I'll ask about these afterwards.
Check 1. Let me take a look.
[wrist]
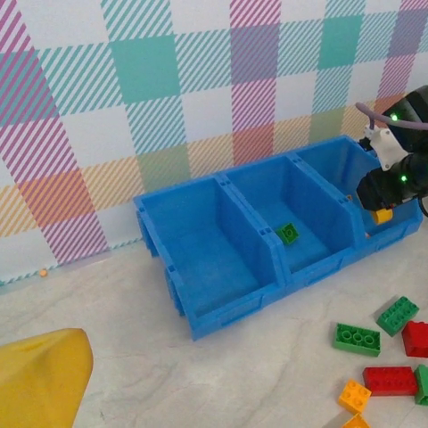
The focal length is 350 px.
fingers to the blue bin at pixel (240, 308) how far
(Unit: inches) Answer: roughly 16.6 in
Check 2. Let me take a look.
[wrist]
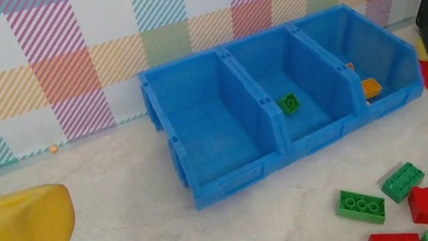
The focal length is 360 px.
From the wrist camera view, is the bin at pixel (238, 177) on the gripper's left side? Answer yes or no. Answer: yes
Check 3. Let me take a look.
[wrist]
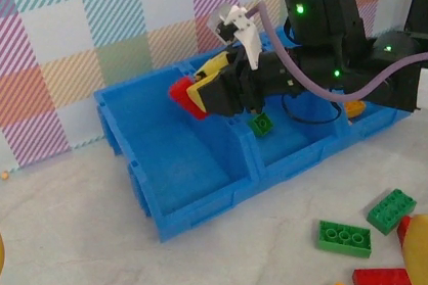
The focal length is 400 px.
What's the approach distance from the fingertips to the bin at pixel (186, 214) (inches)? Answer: roughly 12.6 in
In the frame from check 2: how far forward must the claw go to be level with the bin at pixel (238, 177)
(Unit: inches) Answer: roughly 12.9 in
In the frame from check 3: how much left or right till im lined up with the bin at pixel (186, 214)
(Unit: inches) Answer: left by 0.7 in
